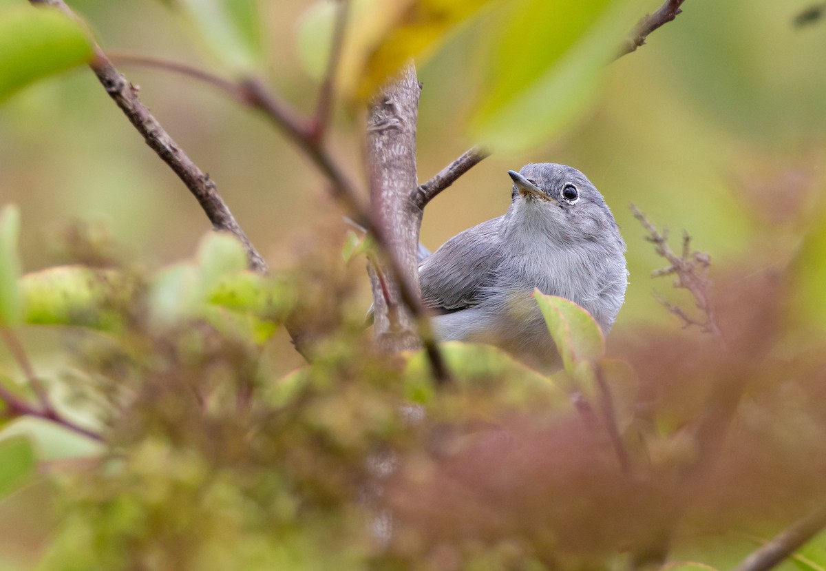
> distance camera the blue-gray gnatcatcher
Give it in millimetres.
297 millimetres
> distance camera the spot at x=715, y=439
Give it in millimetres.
100 millimetres
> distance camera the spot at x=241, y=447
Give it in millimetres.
100 millimetres
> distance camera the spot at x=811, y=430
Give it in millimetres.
98 millimetres
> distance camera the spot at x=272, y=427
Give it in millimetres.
102 millimetres
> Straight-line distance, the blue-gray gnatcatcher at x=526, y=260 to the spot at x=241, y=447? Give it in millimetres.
202 millimetres
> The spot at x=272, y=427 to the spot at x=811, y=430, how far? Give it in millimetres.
41 millimetres
